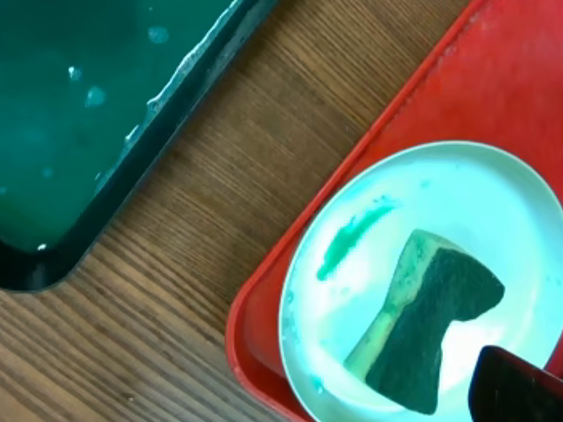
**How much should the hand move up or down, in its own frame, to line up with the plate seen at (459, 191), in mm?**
The up/down move of the end effector in its own frame that lines it up with the plate seen at (459, 191) is 60 mm down.

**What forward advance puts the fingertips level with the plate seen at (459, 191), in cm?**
Close to 20.0 cm.

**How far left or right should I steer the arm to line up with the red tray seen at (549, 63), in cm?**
That's 19.4 cm right.

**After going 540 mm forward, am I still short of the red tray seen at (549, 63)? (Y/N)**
N

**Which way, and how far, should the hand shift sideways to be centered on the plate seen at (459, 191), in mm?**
About 143 mm right, I think.

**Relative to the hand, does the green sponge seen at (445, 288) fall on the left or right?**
right

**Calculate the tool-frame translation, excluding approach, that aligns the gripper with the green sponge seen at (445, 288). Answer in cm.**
It's 12.5 cm right and 9.7 cm down in the gripper's frame.

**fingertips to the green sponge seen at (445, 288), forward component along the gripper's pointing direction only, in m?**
Still 0.158 m.

